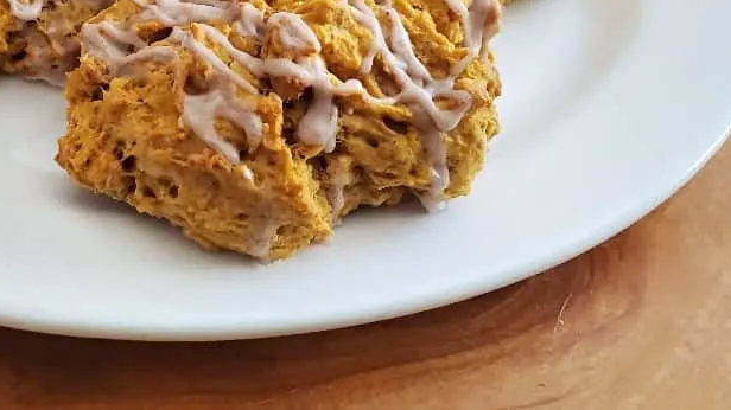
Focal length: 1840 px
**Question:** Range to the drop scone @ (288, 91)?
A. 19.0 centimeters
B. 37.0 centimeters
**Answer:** B. 37.0 centimeters

